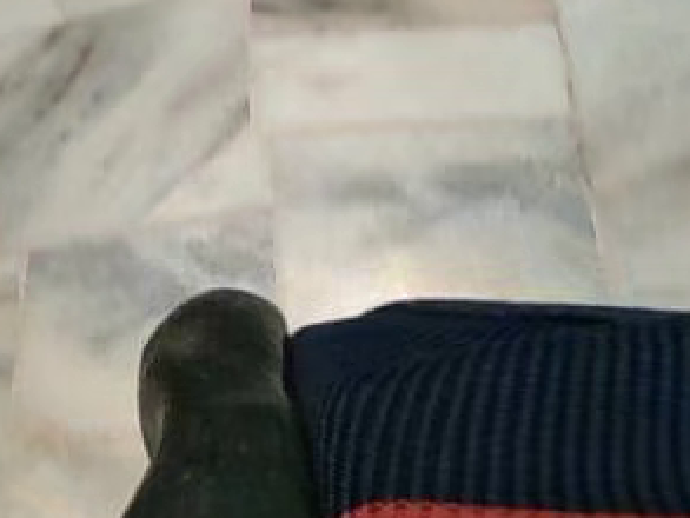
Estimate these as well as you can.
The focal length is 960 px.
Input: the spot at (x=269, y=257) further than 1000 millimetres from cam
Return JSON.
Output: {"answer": false}
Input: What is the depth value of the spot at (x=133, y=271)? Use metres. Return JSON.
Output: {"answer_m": 0.874}
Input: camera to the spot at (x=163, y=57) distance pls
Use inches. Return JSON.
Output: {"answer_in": 39.2}
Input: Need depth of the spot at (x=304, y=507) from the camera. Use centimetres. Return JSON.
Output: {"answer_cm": 6.5}
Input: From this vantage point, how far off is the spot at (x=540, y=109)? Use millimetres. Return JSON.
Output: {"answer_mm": 882}
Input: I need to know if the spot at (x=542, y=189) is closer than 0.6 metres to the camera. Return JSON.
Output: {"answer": false}
